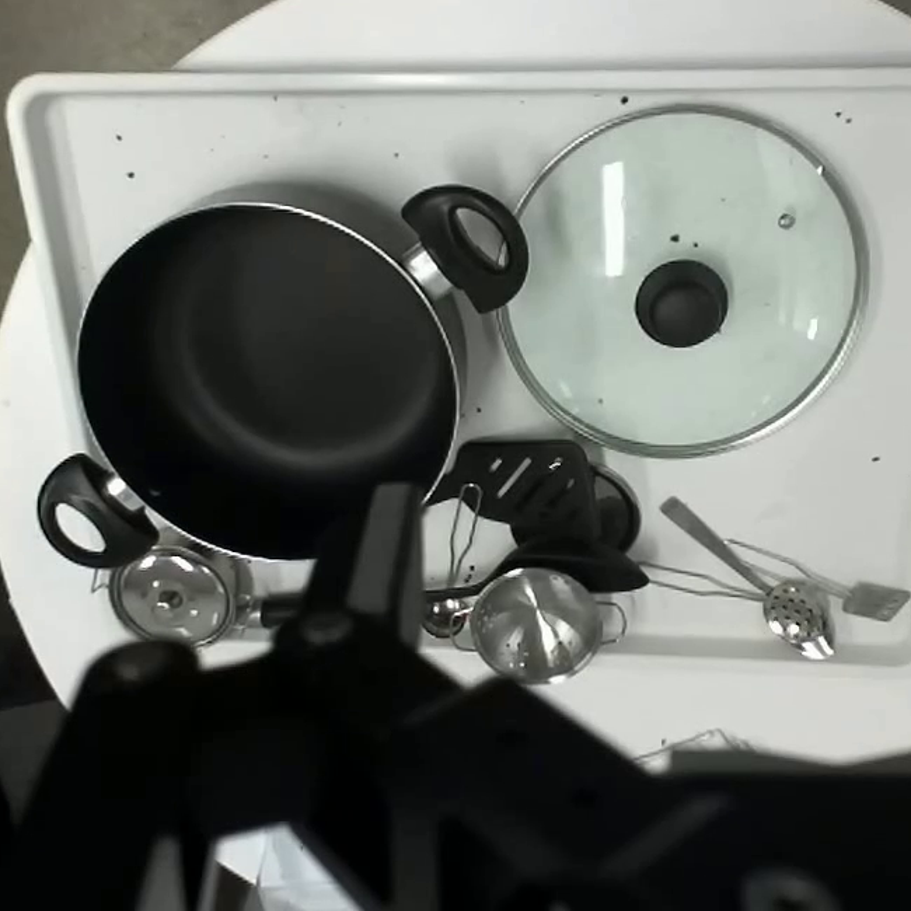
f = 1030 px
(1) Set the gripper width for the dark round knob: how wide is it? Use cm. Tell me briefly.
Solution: 6.1 cm wide.
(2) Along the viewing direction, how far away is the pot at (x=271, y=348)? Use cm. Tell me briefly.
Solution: Depth: 75.8 cm.
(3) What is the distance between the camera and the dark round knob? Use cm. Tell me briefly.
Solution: About 67.7 cm from the camera.
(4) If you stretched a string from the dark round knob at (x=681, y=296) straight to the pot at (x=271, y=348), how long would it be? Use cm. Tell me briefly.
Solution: Just about 30.2 cm.
